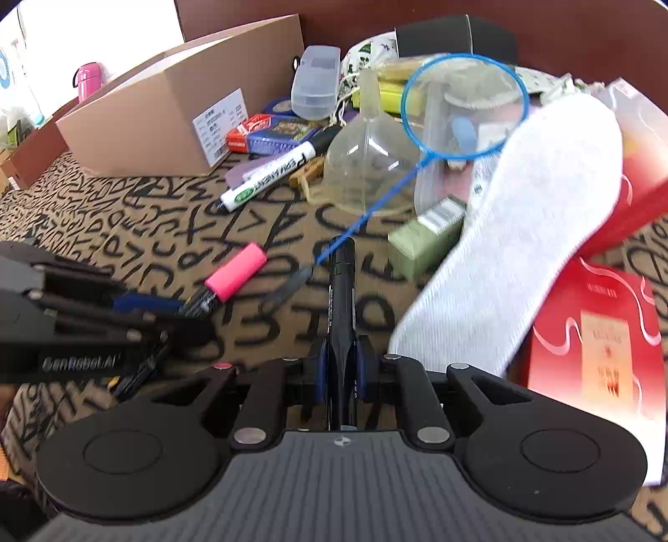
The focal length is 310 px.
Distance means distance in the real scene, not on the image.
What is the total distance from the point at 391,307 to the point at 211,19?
1.757 ft

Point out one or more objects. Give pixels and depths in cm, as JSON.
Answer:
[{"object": "pink cap", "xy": [236, 271], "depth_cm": 19.0}, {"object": "open cardboard box", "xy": [167, 117], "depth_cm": 22.9}, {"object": "slim black pen", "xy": [342, 292], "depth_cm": 13.8}]

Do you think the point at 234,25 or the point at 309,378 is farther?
the point at 234,25

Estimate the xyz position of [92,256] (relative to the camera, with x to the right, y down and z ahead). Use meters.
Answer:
(-0.255, -0.014, 0.244)

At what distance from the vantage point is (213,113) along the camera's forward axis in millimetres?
261

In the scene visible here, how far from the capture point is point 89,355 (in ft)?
0.285

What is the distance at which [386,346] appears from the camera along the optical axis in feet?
0.535

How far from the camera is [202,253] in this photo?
0.722 ft

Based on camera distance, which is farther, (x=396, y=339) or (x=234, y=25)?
(x=234, y=25)

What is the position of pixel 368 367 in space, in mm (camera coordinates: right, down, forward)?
(8, 32, 97)

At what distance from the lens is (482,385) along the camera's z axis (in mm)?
78

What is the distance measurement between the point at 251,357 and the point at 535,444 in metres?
0.150

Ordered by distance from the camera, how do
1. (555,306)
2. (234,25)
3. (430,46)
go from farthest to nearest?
(234,25)
(430,46)
(555,306)

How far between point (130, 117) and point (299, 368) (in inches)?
12.21

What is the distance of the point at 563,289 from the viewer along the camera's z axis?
0.148 meters

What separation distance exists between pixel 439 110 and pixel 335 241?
14.4 centimetres

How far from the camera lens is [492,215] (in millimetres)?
153

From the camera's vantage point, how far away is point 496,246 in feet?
0.485
